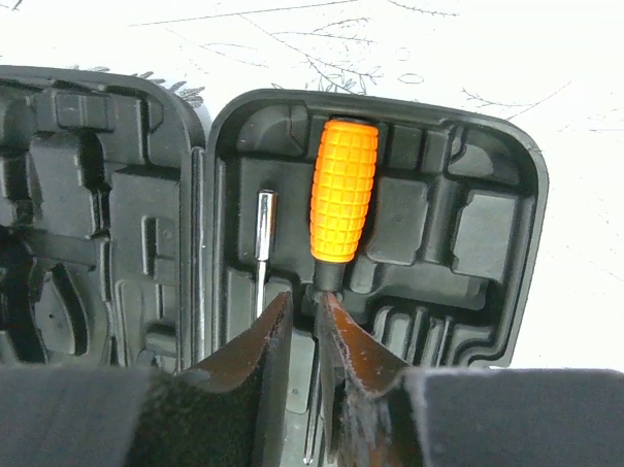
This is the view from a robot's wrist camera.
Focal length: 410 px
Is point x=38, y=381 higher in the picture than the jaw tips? no
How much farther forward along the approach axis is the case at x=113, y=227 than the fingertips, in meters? 0.064 meters
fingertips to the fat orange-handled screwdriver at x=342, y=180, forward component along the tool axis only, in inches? 2.1 inches
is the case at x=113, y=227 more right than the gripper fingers no
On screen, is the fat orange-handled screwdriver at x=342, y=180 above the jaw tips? yes
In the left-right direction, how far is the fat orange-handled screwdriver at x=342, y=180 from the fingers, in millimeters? right 16 millimeters
